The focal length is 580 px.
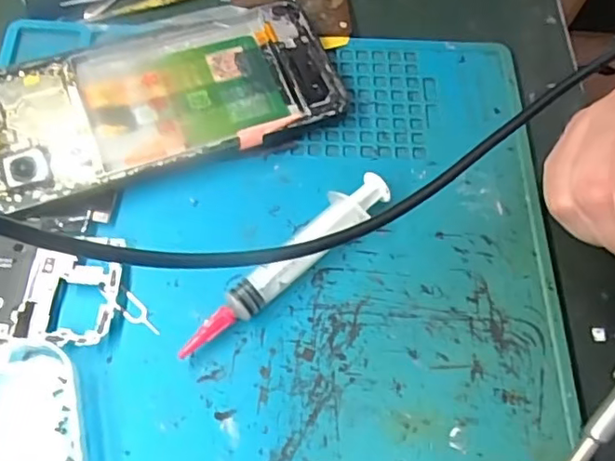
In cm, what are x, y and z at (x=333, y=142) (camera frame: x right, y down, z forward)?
(1.2, -4.0, 26.7)

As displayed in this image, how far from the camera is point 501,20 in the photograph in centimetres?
30.7

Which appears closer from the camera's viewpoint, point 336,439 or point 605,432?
point 605,432

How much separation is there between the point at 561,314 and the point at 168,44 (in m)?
0.211

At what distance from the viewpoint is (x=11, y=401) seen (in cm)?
20.5

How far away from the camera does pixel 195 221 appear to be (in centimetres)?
24.7

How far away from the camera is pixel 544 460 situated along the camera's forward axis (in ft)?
0.702

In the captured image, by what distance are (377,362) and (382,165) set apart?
3.48 inches

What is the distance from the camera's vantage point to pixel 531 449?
215 mm

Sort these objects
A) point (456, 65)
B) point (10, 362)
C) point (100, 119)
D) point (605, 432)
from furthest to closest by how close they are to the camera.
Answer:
1. point (456, 65)
2. point (100, 119)
3. point (10, 362)
4. point (605, 432)

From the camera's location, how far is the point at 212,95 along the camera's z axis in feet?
0.864

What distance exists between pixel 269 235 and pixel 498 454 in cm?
12.2

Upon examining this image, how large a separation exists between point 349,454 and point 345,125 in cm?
14.3

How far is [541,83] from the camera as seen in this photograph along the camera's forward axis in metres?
0.286

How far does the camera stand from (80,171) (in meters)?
0.239

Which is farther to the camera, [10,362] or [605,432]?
[10,362]

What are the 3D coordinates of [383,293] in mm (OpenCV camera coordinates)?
(31, 26, 238)

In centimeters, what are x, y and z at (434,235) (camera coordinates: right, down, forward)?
(5.4, 0.2, 25.0)

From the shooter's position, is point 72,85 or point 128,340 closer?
point 128,340

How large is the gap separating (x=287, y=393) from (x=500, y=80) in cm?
18.0

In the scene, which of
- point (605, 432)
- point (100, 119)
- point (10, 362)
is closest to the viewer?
point (605, 432)

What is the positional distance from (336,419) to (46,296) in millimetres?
120

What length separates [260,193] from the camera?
254 mm
